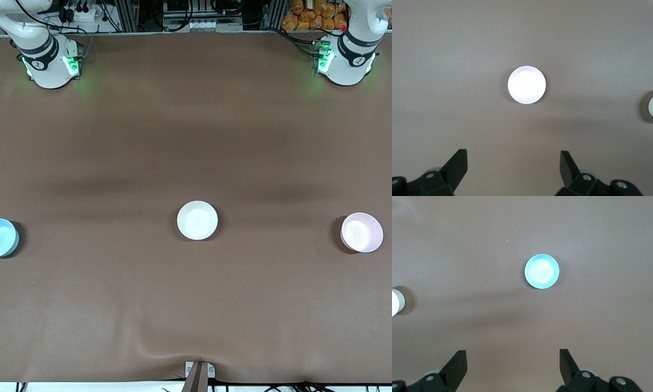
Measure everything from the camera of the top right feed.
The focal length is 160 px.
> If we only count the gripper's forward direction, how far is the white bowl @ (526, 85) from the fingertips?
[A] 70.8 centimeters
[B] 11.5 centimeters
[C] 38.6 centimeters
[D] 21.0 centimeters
[C]
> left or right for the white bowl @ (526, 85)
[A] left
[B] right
[B]
